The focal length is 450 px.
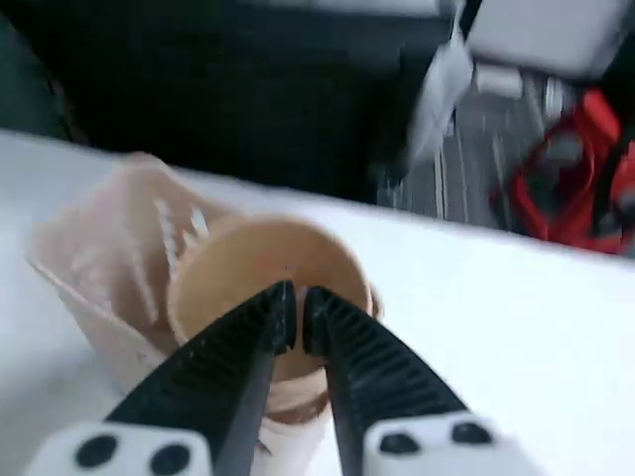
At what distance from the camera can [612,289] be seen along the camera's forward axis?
1.392 feet

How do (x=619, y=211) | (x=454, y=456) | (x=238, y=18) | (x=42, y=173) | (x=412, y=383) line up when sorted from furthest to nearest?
(x=619, y=211) > (x=42, y=173) > (x=238, y=18) > (x=412, y=383) > (x=454, y=456)

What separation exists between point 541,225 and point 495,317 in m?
0.930

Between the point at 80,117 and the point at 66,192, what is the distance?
7.54 inches

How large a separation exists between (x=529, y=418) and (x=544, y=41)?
1.666 m

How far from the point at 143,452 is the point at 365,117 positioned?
1.398 feet

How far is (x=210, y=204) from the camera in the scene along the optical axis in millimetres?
220

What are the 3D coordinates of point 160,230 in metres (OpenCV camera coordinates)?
(-0.094, -0.004, 0.252)

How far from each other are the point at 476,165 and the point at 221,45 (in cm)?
119.7

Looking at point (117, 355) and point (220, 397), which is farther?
point (117, 355)

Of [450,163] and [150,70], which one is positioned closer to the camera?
[150,70]

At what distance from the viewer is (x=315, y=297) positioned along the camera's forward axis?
134 millimetres

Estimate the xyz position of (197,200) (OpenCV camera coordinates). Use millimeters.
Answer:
(-64, -19, 222)

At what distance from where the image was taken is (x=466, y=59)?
1.511 ft

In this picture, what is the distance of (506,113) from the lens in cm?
162.0

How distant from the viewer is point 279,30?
0.323m

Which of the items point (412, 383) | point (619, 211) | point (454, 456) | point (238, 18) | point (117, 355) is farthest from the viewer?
point (619, 211)

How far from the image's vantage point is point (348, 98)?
432 mm

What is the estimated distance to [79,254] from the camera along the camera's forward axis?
0.710ft

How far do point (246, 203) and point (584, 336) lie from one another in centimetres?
32.7

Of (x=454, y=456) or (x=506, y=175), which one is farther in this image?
(x=506, y=175)

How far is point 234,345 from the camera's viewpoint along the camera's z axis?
0.351ft

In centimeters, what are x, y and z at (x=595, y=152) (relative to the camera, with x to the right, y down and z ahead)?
(63.0, -20.2, 105.4)
